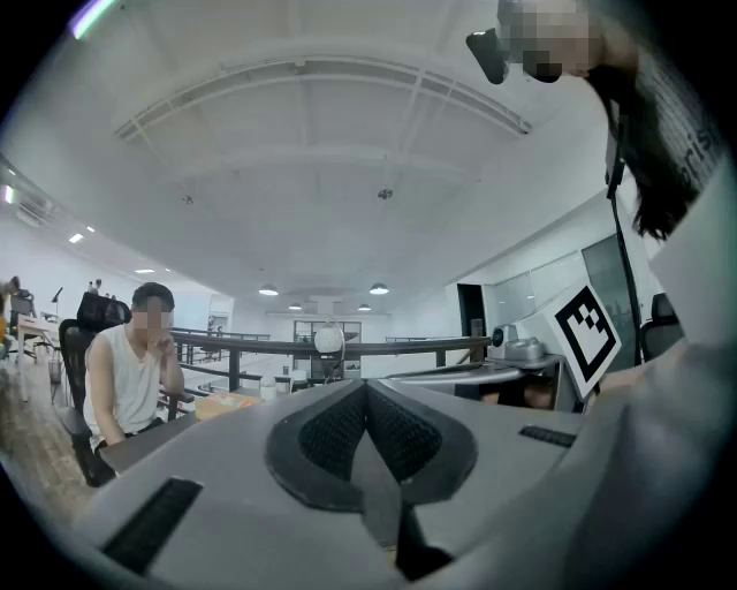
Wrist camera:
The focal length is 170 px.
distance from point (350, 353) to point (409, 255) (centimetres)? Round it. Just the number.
435
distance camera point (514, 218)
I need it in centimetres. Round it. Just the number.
220
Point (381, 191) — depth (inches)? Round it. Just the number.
90
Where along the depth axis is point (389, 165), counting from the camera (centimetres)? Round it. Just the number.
251
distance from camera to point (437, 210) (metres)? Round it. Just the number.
3.41
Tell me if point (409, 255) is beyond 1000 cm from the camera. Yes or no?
No.
